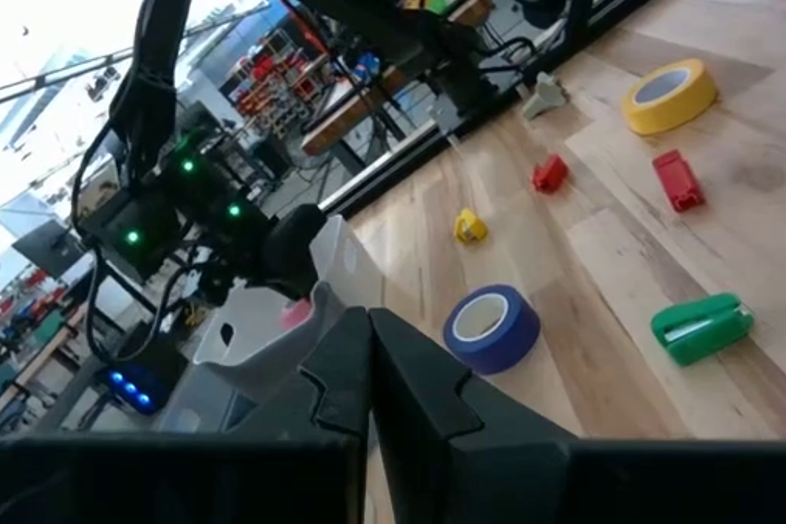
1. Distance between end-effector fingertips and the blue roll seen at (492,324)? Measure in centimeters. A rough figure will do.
26
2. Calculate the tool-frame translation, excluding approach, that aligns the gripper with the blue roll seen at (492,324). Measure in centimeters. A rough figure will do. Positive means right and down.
11, 11
